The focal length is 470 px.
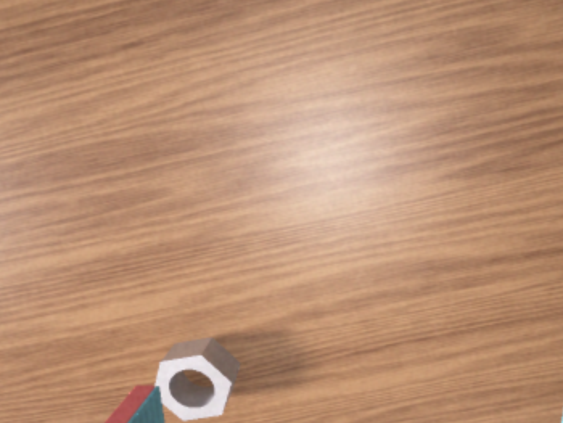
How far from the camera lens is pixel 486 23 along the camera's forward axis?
0.176 metres

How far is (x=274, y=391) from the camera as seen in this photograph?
227 mm

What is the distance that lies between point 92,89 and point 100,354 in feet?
0.394

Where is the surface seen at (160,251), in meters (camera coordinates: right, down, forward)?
(-0.052, 0.020, 0.220)

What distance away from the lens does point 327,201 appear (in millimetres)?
202

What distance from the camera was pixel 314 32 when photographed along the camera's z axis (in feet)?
0.618

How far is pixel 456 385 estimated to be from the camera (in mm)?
210

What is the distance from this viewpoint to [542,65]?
17.5 cm

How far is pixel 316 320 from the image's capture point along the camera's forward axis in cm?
21.5

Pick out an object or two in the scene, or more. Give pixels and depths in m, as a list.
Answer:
- nut (190, 393): 0.226 m

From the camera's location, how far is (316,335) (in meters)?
0.217

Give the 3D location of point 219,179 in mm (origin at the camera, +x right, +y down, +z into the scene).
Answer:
(-24, -12, 208)
